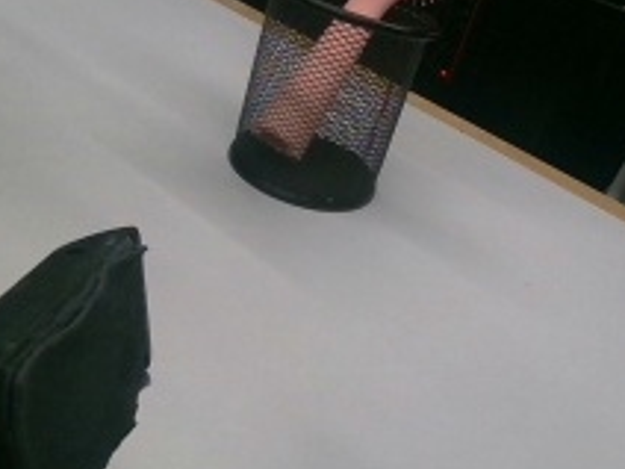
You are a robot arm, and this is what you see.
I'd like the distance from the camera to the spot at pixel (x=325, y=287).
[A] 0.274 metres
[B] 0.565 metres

A

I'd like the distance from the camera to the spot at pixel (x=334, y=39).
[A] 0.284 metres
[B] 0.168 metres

A

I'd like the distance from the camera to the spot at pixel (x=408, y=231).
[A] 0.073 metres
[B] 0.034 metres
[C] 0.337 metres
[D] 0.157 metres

C

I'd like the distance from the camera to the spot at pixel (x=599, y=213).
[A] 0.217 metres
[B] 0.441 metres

B

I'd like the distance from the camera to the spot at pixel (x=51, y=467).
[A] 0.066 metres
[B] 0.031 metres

A

